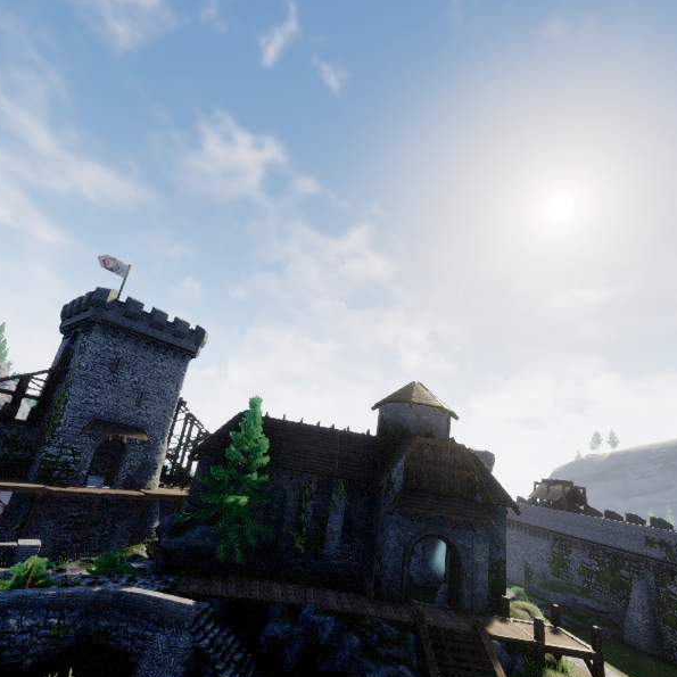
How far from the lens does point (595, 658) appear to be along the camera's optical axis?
1778 cm

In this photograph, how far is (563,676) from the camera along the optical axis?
54.0ft

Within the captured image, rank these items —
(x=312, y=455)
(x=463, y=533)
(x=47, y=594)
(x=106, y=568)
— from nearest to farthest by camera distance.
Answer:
(x=47, y=594)
(x=106, y=568)
(x=463, y=533)
(x=312, y=455)

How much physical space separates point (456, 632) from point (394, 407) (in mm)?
13531

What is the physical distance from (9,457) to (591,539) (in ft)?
189

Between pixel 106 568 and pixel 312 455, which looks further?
pixel 312 455

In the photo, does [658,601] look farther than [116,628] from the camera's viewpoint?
Yes

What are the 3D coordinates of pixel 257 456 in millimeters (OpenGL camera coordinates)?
(-4805, -7082, -21245)

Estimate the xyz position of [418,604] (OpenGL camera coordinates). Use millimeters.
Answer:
(4369, -14806, -19986)

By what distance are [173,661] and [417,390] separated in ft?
69.7

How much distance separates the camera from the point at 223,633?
14716 mm

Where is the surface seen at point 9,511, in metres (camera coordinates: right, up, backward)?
(-24.63, -13.05, -26.31)

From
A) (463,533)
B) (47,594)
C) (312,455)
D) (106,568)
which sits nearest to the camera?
(47,594)

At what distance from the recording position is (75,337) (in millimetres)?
36537

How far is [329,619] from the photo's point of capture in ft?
51.7

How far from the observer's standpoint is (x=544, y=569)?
4757 cm

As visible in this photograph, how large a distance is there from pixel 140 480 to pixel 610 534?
48.2 meters

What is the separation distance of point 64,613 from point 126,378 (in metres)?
25.0

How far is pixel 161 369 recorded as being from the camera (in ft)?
121

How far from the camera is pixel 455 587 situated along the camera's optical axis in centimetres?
2047

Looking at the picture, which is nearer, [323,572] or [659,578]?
[323,572]

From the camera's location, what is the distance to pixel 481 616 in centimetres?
2004

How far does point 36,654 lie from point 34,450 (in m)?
24.2
